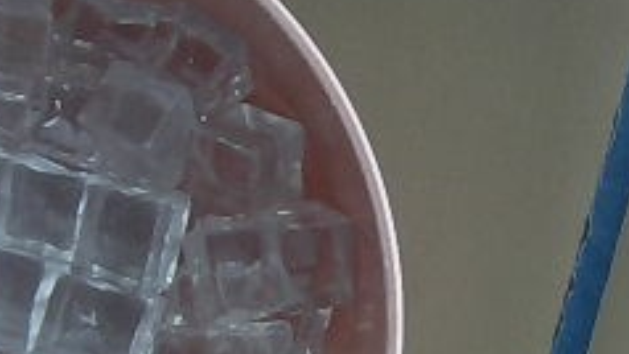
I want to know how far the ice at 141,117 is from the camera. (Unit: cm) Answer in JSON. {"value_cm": 30.7}
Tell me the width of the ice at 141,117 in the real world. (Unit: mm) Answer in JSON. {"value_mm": 27}
